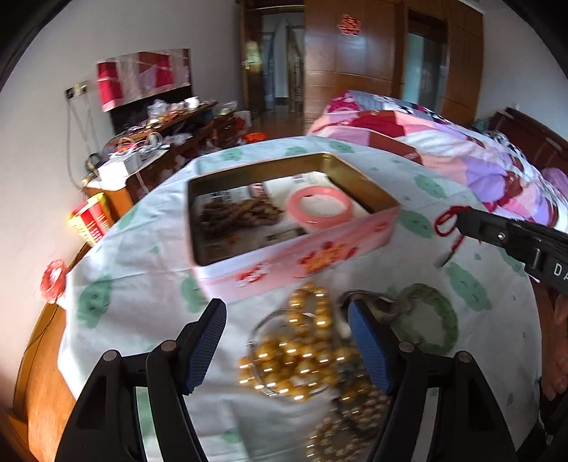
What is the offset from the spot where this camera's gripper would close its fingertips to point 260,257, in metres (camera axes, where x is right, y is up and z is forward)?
(-0.018, 0.026, 0.022)

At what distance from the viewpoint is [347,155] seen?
1.226ft

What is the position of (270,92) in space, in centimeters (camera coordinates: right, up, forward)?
(-31.9, 301.9, 358.0)

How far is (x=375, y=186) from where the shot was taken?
0.22 metres

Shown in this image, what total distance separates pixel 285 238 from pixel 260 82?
391.0cm

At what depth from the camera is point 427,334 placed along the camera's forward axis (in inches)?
5.64

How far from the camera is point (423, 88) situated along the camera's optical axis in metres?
2.30

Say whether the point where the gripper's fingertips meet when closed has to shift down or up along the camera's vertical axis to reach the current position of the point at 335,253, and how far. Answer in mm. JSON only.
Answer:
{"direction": "up", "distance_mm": 28}

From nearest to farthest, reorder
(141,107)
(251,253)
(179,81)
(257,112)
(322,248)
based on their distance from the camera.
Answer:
(251,253)
(322,248)
(141,107)
(179,81)
(257,112)

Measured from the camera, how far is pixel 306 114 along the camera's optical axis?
2.75 metres

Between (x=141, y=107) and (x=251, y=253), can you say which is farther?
(x=141, y=107)

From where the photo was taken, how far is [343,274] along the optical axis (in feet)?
0.63

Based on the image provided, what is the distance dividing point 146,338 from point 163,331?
0.02 m

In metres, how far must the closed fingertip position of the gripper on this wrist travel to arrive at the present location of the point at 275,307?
0.04

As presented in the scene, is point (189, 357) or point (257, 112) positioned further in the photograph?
point (257, 112)

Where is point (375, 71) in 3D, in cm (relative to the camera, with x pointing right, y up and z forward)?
(117.4, 228.1, 201.2)

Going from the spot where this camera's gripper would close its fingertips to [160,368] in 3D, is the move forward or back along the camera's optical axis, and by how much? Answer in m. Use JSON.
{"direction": "back", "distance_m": 0.073}

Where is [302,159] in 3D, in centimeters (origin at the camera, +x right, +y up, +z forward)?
(2.2, 11.6, 28.0)

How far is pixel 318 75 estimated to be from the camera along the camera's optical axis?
228.7cm

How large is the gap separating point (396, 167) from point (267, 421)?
0.41 meters

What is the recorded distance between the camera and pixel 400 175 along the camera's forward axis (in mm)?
326

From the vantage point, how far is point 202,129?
142.2 cm

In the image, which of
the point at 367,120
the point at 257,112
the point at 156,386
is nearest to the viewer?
the point at 156,386

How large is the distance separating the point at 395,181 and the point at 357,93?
1.56m

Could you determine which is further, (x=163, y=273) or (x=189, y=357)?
(x=163, y=273)

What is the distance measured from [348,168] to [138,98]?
4.962 ft

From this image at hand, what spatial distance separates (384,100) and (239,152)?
5.193ft
